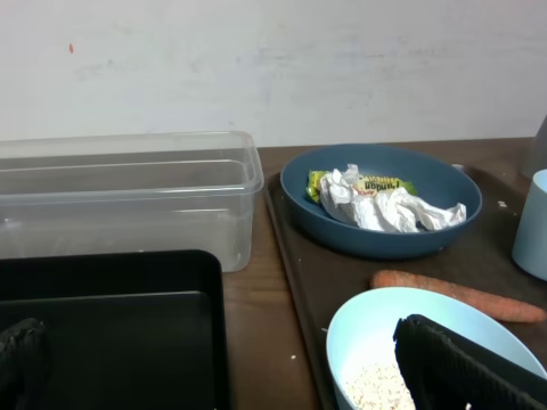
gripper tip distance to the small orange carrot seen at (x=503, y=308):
29 cm.
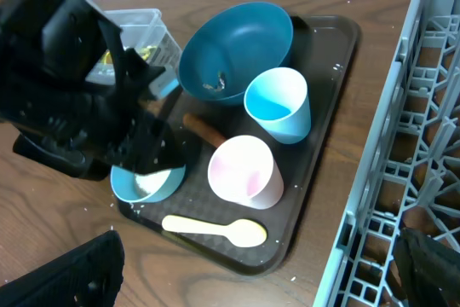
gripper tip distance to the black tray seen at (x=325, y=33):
43 cm.
